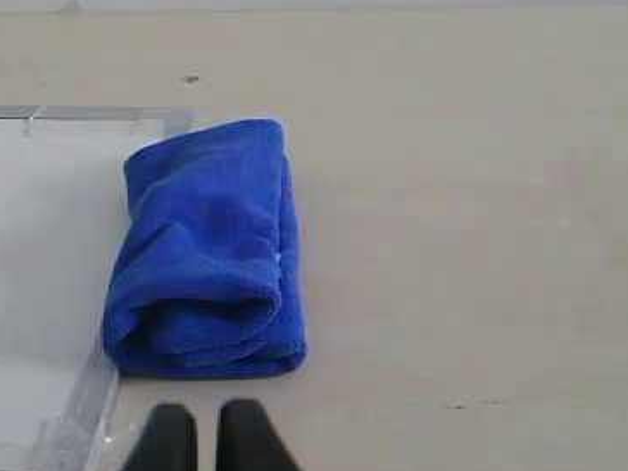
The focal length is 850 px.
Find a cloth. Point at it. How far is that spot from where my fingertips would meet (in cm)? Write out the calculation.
Where the fingertips would meet: at (205, 460), depth ≈ 12.0 cm
Cloth: at (207, 251), depth ≈ 37.4 cm
Ahead = object depth - fingertip depth = 37.4 - 12.0 = 25.4 cm
Right of the fingertips ≈ 0.0 cm
Down from the fingertips ≈ -2.4 cm
Total distance = √(ahead² + right² + down²) = √(25.4² + 0.0² + (-2.4)²) = 25.5 cm
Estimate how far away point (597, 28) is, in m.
0.598
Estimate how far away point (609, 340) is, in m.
0.357
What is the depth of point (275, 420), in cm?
33.6
